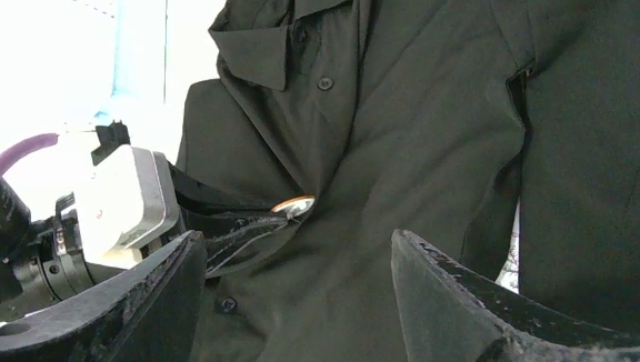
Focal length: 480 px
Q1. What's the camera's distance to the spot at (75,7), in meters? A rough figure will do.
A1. Roughly 0.95 meters from the viewpoint.

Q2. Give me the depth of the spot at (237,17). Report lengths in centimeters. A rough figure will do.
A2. Roughly 50 centimeters.

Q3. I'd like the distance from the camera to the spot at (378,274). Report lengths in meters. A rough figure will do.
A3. Its depth is about 0.34 meters.

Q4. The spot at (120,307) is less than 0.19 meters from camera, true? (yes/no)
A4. Yes.

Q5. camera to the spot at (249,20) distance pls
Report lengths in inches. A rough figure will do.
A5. The camera is 20 inches from the spot at (249,20).

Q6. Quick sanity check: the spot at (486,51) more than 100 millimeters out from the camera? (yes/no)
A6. Yes.

